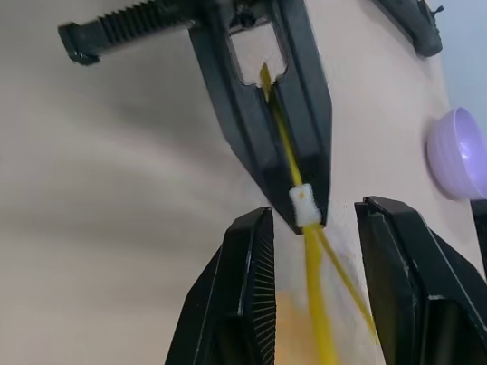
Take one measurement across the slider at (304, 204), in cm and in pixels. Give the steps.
Real size: about 1.3 cm
Opposite edges: (299, 186), (310, 225)
Size in the image = sqrt((310 - 299)^2 + (225 - 186)^2) = 41 px
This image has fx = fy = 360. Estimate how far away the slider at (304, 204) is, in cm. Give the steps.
Distance from the camera = focal length * real size / size in the image = 360 * 1.3 / 41 = 11.4 cm
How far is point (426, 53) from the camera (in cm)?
53.6
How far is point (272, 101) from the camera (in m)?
0.12
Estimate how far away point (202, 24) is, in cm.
11.6
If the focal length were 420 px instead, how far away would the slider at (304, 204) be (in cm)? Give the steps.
Distance from the camera = focal length * real size / size in the image = 420 * 1.3 / 41 = 13.3 cm
